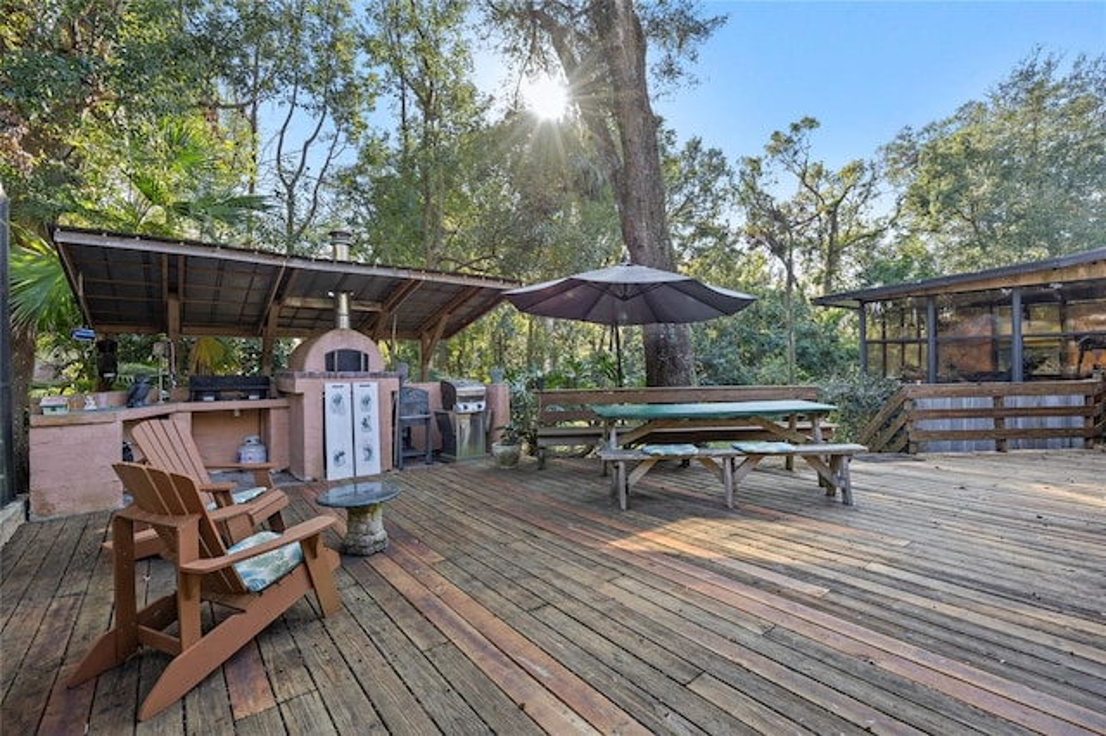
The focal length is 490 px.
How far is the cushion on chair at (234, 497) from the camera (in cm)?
298.8
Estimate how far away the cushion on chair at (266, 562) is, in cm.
204.5
